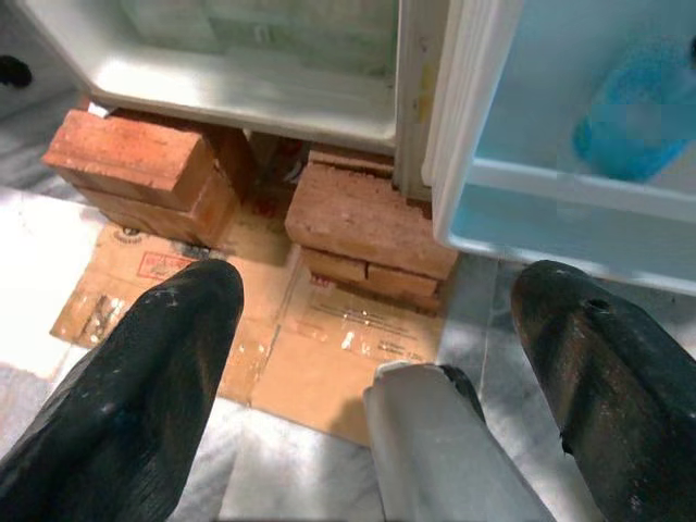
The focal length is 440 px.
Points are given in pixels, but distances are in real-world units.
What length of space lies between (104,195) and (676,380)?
722 millimetres

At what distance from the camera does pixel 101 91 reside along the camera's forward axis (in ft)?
1.868

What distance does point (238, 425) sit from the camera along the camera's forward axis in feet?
2.105

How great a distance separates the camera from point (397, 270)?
57.1 cm

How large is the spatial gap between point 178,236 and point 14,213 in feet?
1.137

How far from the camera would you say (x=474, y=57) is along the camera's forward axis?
10.23 inches

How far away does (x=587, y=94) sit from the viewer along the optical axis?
0.331 m

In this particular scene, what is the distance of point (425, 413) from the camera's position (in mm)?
249

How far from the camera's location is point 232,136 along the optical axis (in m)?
0.664

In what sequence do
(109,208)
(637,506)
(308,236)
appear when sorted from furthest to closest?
(109,208), (308,236), (637,506)

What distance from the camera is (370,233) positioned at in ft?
1.709

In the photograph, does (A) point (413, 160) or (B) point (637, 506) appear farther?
(A) point (413, 160)

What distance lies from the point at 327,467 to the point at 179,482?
1.971 ft

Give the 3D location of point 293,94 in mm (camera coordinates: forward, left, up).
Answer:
(536, 74, 199)

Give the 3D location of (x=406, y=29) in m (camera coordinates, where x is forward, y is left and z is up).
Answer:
(0.316, -0.037, 0.163)

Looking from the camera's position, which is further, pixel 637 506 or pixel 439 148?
pixel 439 148

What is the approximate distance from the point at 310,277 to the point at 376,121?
292 millimetres

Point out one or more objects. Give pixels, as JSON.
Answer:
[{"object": "blue bottle", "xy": [643, 109]}]
